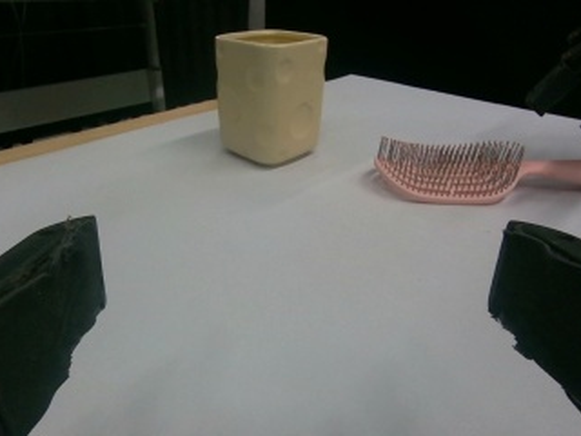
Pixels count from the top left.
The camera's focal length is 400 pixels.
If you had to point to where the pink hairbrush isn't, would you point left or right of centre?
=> Left.
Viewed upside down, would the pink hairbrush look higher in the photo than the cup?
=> Yes.
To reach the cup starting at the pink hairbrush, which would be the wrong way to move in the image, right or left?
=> Right.
